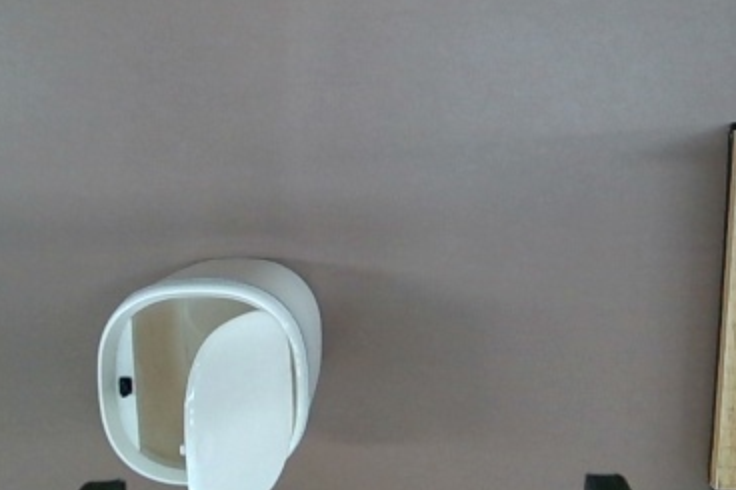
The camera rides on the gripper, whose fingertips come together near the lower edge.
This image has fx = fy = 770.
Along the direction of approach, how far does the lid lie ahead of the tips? 30.7 cm
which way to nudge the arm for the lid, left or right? Left
